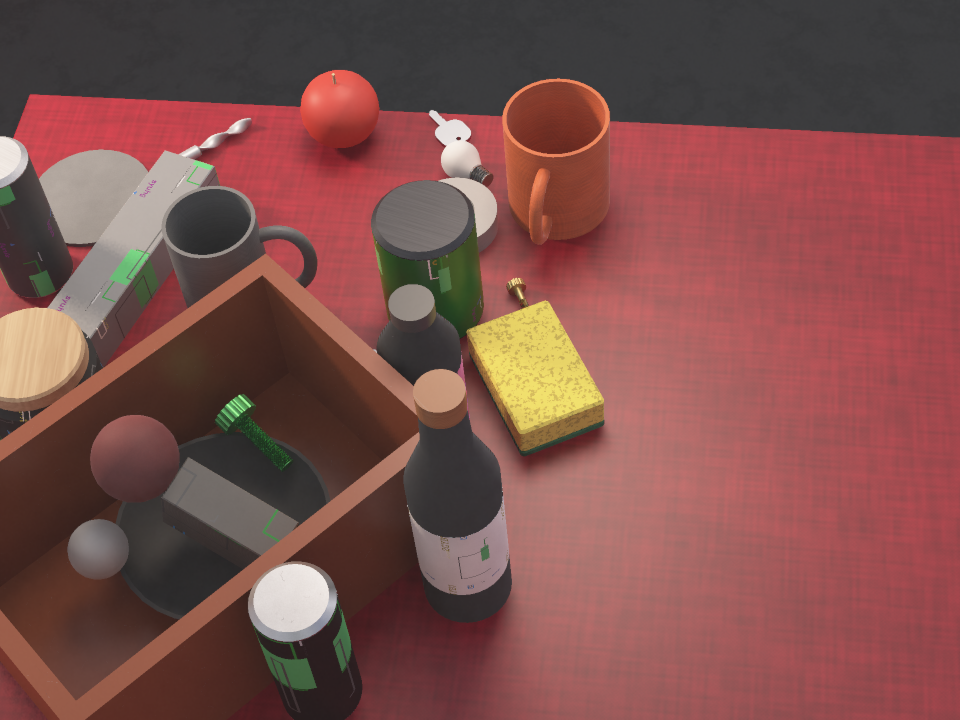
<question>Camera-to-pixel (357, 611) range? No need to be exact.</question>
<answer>114 cm.</answer>
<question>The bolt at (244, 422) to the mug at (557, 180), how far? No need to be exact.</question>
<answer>30 cm.</answer>
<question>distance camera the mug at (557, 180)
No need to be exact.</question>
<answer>126 cm.</answer>
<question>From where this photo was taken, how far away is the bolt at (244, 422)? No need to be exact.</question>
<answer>118 cm.</answer>
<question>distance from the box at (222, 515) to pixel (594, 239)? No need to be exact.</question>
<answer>39 cm.</answer>
